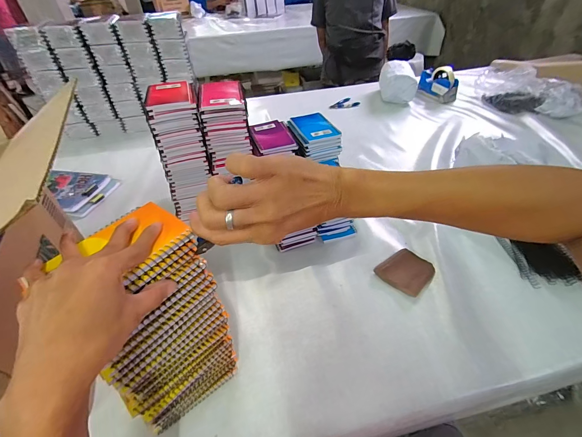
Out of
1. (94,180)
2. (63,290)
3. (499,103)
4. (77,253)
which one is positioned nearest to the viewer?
(63,290)

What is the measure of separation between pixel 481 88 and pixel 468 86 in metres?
0.06

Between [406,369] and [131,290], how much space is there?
1.401ft

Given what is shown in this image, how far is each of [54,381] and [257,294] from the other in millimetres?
410

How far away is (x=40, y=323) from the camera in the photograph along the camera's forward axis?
201mm

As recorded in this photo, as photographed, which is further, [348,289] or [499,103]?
[499,103]

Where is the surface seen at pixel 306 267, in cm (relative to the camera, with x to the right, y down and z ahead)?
(3.3, 10.3, 63.0)

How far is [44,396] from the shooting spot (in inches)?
7.00

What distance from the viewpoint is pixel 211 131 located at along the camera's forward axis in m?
0.63

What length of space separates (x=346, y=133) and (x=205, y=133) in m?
0.59

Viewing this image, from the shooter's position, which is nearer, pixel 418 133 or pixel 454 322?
pixel 454 322

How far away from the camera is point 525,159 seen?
0.81m

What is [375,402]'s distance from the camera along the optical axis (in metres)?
0.45

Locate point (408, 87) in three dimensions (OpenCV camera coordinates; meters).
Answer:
(0.480, -0.534, 1.215)

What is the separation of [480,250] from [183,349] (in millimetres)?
625

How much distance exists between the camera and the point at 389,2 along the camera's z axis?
1.72 meters

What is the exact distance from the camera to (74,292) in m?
0.21

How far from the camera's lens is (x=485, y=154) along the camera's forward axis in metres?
0.72

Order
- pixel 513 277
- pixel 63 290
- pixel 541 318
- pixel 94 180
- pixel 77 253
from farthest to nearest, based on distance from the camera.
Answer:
pixel 94 180
pixel 513 277
pixel 541 318
pixel 77 253
pixel 63 290

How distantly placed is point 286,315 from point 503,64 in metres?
1.44

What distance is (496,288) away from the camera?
0.58 metres

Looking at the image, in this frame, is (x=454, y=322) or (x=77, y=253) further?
(x=454, y=322)

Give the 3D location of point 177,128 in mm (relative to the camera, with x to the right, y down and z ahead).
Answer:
(-234, -184, 612)
